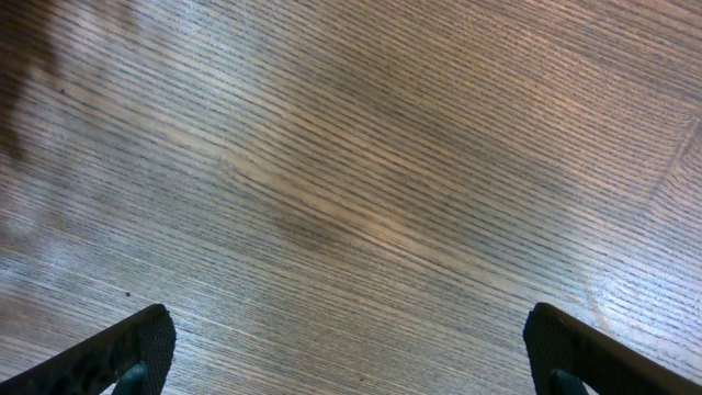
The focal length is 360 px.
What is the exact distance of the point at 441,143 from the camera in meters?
0.139

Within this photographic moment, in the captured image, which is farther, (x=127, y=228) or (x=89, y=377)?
(x=127, y=228)

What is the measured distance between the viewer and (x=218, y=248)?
0.143 meters

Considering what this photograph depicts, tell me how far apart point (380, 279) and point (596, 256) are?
0.090 metres

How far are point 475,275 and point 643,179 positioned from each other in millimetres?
78

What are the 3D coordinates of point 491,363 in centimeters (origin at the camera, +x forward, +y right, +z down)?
(15.2, 6.0, 7.1)

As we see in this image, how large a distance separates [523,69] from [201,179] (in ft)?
0.434

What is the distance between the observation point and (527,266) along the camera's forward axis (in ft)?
0.479

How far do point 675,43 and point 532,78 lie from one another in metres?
0.056

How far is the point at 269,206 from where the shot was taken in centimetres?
14.2

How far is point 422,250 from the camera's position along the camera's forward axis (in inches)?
5.70

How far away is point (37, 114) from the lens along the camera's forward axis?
13.6 cm

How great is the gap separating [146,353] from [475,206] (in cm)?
12.0

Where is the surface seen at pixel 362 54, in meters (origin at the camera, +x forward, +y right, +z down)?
(0.135, 0.004, -0.055)

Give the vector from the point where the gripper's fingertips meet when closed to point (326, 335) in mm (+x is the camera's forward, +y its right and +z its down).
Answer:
(54, -10, 24)

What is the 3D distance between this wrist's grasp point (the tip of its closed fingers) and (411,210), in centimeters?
6.1

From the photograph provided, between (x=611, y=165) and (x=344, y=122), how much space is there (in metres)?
0.108

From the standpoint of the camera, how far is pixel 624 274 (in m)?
0.147

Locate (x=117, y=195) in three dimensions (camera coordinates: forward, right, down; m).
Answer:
(0.140, -0.093, -0.001)

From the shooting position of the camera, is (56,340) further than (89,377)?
Yes

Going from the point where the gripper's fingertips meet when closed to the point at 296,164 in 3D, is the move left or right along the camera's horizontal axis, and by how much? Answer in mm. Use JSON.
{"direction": "left", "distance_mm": 21}

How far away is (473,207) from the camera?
0.143 meters

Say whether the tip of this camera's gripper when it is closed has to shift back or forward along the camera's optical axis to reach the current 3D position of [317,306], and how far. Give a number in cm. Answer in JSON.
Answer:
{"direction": "forward", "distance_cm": 5.2}

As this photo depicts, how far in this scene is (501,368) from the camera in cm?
15.2
